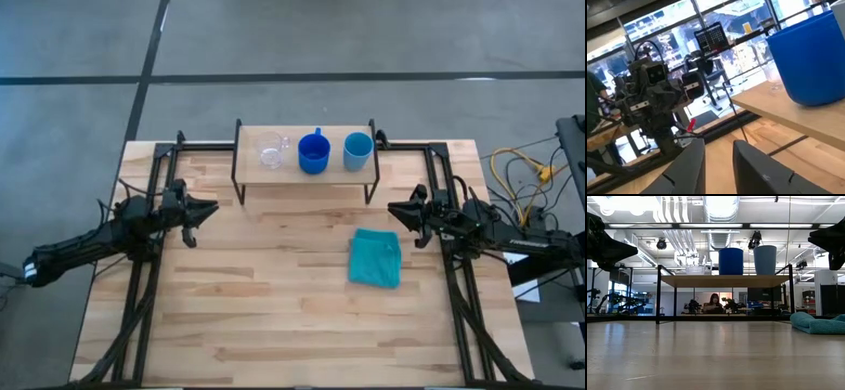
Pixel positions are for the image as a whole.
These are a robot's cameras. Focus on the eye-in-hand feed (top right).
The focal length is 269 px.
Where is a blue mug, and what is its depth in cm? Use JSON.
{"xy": [815, 56], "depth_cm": 26.9}
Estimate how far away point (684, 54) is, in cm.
450.2
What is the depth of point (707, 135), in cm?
78.5
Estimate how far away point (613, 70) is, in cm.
444.2
